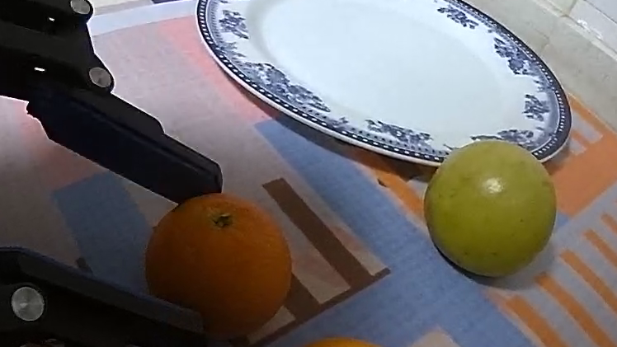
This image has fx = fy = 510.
how wide the green fruit seen at (492, 208) is? Measure in cm.
4.7 cm
Does the blue-rimmed plate seen at (386, 63) or the green fruit seen at (492, 208) sit farther from the camera?
The blue-rimmed plate
